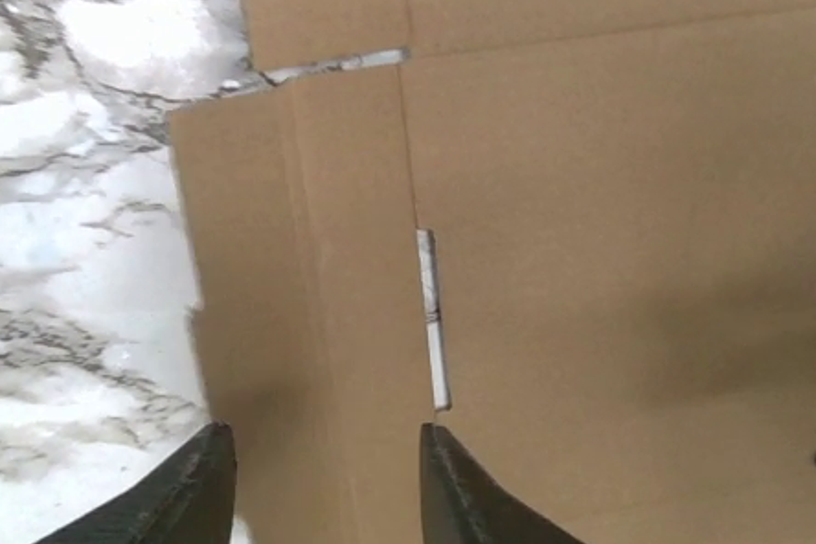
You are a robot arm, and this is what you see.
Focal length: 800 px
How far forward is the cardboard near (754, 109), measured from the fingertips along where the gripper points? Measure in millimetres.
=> 91
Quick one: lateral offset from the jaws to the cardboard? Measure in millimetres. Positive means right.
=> 107
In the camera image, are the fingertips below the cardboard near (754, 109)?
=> yes
